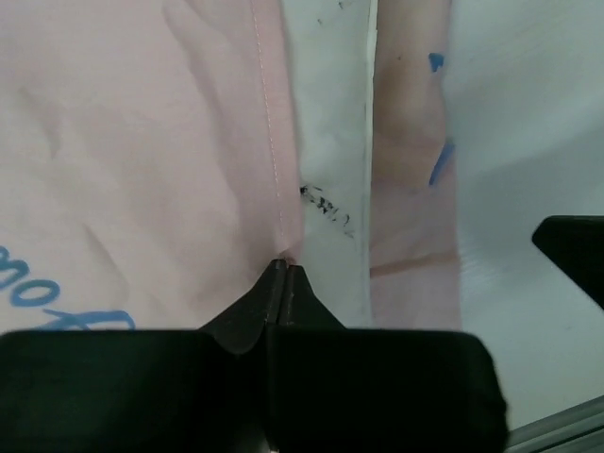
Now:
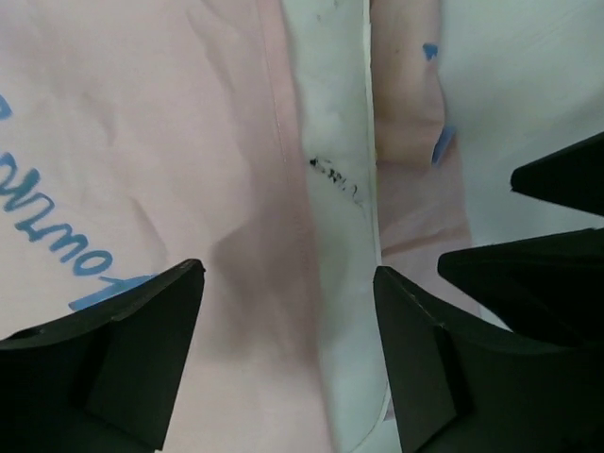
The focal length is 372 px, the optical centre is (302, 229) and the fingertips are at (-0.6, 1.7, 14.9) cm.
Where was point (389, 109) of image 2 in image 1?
[385, 122]
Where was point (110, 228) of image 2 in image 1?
[57, 255]
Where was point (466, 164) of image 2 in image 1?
[462, 184]
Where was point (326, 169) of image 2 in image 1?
[315, 198]
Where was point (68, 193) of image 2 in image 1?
[4, 212]
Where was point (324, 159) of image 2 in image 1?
[314, 186]
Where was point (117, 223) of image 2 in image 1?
[65, 249]
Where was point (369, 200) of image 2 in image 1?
[361, 231]
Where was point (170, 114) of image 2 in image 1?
[131, 124]
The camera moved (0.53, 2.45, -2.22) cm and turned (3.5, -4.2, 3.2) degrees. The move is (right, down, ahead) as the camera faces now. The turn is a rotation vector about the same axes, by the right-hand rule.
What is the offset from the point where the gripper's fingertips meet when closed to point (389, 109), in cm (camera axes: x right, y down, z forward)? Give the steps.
Match in image 1: (385, 122)
Lens distortion: small
Without the rotation = (385, 122) rotated by (-3.5, 4.2, -3.2) degrees = (407, 139)
Disparity in y = 139 - 109 = 30 px
Pixels from centre = 139 - 229 = -90 px
Depth = (focal length × move down - pixels from centre × move ahead) / disparity = (372 × 2.45 - (-90) × (-2.22)) / 30 = (911.4 - 199.8) / 30 = 711.6 / 30 = 23.7 cm
Right of the camera = (x - centre x) × depth / focal length = (389 - 302) × 23.7 / 372 = 5.5 cm
Down from the camera = (y - centre y) × depth / focal length = (109 - 229) × 23.7 / 372 = -7.6 cm
From the fingertips = (right, down, depth) - fingertips = (5.5, -7.6, 23.7) - (-0.6, 1.7, 14.9) = (6.1, -9.3, 8.8) cm
Between the fingers? no
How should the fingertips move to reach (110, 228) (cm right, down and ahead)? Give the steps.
Match in image 1: (57, 255)
Lens distortion: small
Without the rotation = (57, 255) rotated by (-3.5, 4.2, -3.2) degrees = (95, 289)
Disparity in y = 289 - 228 = 61 px
Pixels from centre = 289 - 229 = 60 px
Depth = (focal length × move down - pixels from centre × move ahead) / disparity = (372 × 2.45 - 60 × (-2.22)) / 61 = (911.4 - (-133.2)) / 61 = 1044.6 / 61 = 17.1 cm
Right of the camera = (x - centre x) × depth / focal length = (110 - 302) × 17.1 / 372 = -8.8 cm
Down from the camera = (y - centre y) × depth / focal length = (228 - 229) × 17.1 / 372 = 0.0 cm
From the fingertips = (right, down, depth) - fingertips = (-8.8, 0.0, 17.1) - (-0.6, 1.7, 14.9) = (-8.2, -1.7, 2.2) cm
Between the fingers? no
